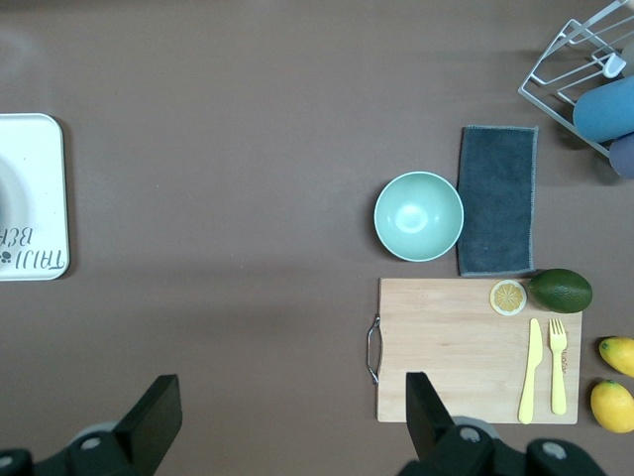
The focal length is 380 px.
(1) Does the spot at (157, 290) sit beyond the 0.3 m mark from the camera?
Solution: Yes
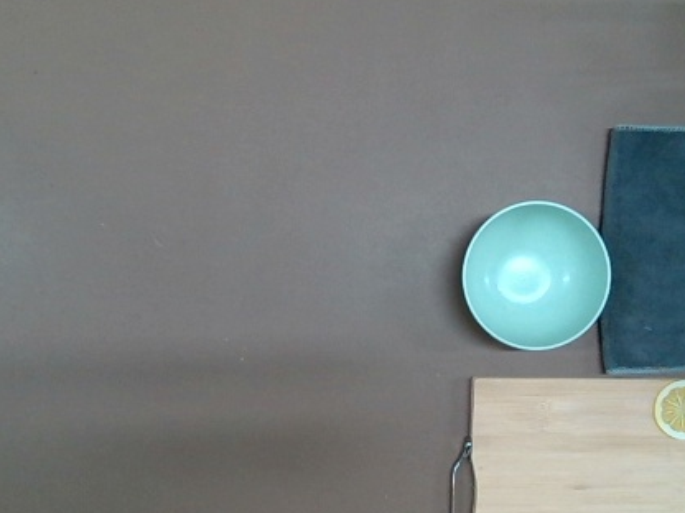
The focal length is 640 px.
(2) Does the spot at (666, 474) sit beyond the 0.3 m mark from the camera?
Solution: Yes
